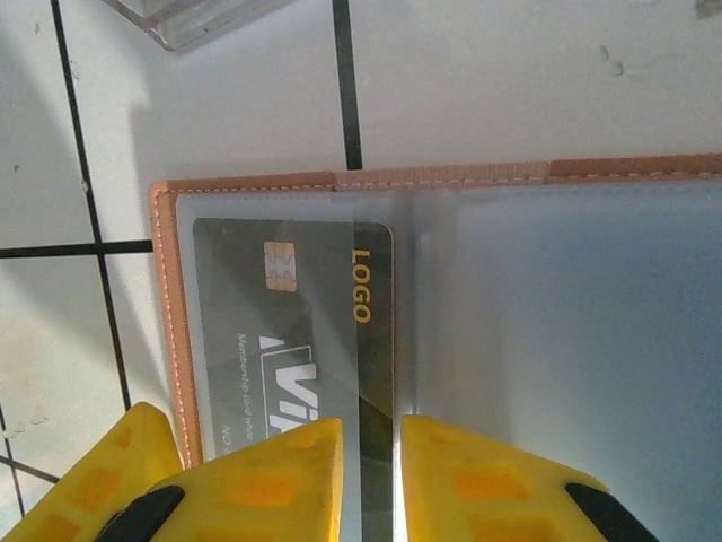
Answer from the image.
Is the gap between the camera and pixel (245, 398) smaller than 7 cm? no
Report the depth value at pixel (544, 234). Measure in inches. 3 in
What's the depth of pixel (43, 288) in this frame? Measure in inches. 7 in
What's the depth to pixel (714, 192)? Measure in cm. 7 cm
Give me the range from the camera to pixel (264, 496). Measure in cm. 7 cm
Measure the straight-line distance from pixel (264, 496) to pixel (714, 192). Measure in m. 0.08 m
